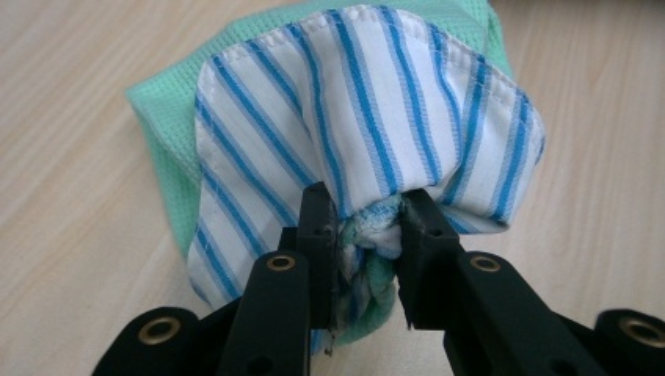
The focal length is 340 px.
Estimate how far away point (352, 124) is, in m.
0.089
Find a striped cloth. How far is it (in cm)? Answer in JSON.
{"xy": [353, 102], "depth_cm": 8.9}
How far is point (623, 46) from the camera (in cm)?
19.9
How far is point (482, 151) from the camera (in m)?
0.095
